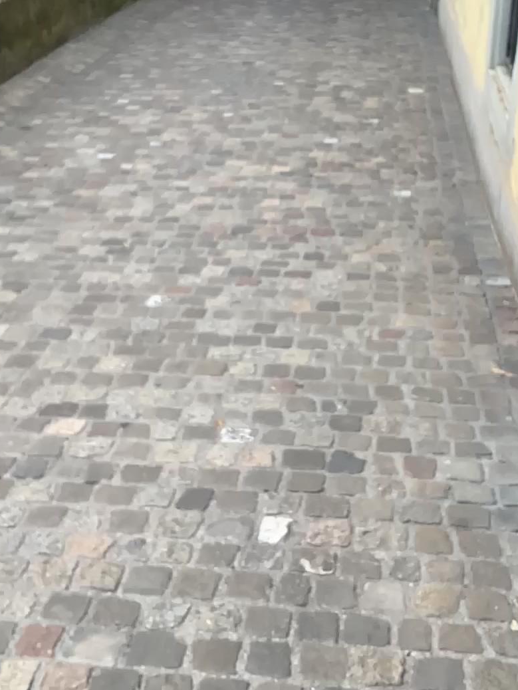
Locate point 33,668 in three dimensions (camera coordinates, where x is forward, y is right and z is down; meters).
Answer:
(2.02, -0.41, 0.58)

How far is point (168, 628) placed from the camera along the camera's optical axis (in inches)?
83.0

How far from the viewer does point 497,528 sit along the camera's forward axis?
2.40m

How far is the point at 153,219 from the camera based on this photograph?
4.43m

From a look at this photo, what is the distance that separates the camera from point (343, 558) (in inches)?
90.6

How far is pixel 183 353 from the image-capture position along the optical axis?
128 inches

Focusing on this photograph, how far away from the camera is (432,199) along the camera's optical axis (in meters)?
4.64

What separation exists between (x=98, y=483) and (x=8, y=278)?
145cm

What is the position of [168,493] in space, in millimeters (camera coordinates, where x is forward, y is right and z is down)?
(2537, -209, 341)

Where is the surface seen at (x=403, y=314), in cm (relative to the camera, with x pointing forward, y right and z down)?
(348, 47, -10)

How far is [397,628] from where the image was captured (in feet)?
6.91

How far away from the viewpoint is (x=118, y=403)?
2946 mm

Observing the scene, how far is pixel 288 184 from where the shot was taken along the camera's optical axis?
4.89m
